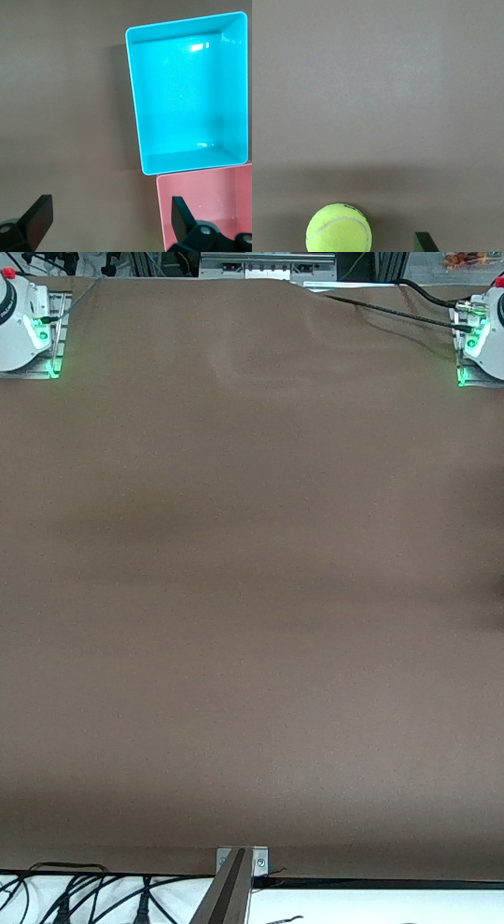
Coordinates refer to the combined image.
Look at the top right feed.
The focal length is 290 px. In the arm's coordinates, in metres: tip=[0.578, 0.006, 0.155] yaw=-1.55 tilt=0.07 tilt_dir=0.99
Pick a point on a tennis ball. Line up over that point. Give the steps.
Tennis ball: at (339, 238)
Spot straight below the gripper: (346, 177)
Error right in the image: about -0.005 m
Error up in the image: about -0.046 m
Image right, in the arm's axes = (cos(yaw), sin(yaw)) = (cos(-1.55), sin(-1.55)) = (0.021, -1.000)
Image up, in the arm's axes = (-sin(yaw), cos(yaw)) = (1.000, 0.021)
Move = error right * image right + error up * image up = -0.005 * (0.021, -1.000) + (-0.046) * (1.000, 0.021) = (-0.046, 0.004) m
Goal = tip + move = (0.578, 0.006) + (-0.046, 0.004) = (0.532, 0.010) m
Distance to move = sqrt((-0.046)^2 + 0.004^2) = 0.046 m
Already lined up (within 0.02 m)? 0.046 >= 0.02, so no
